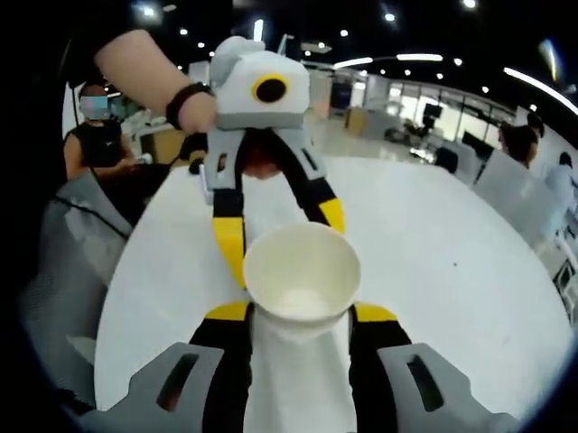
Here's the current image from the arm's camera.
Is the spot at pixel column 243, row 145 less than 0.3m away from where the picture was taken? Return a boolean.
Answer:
True
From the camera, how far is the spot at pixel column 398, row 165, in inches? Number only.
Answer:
26.3
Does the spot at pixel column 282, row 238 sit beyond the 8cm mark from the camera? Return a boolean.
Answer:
True
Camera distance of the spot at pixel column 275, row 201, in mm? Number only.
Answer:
377
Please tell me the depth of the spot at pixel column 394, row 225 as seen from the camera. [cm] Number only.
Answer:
34.0
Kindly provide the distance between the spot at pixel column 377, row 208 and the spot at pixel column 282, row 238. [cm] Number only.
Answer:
31.1
